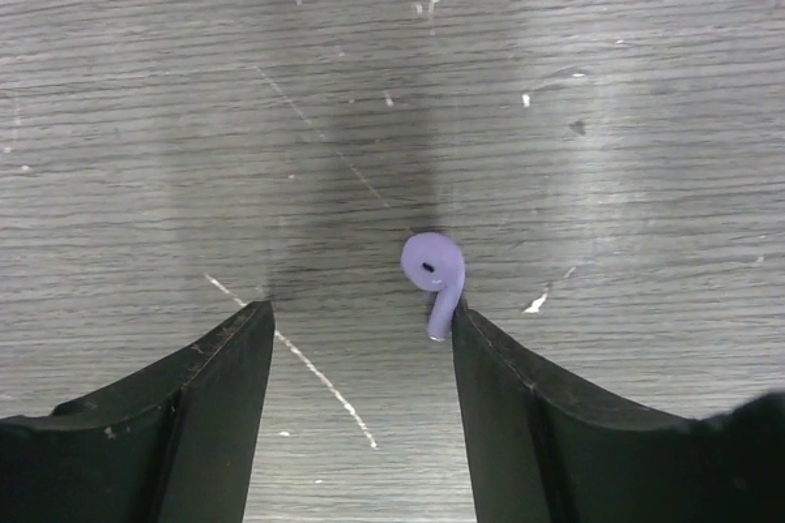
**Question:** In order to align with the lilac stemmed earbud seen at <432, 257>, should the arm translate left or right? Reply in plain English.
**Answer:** To reach the lilac stemmed earbud seen at <432, 257>, the hand has to go right.

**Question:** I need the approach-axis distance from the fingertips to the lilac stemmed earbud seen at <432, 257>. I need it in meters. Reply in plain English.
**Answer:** The forward distance from the fingertips along the gripper's pointing direction to the lilac stemmed earbud seen at <432, 257> is 0.007 meters.

